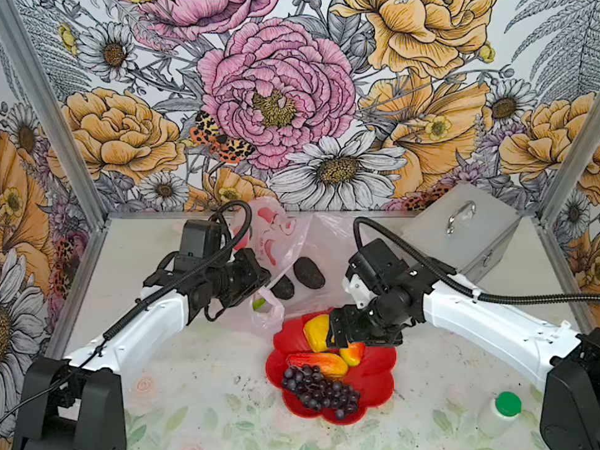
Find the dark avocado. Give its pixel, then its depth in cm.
(305, 269), 108.5 cm
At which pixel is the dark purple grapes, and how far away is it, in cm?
(314, 390), 87.3 cm
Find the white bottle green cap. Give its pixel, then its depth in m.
(495, 420), 0.819 m
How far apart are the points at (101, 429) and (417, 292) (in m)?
0.398
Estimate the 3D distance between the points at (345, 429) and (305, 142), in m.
0.647
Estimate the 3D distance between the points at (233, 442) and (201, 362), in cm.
18.2
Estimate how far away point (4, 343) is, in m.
0.891
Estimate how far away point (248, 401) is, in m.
0.914
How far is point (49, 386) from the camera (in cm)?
46.2
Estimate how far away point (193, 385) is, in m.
0.940
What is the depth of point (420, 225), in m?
0.999
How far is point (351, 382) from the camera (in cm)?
91.2
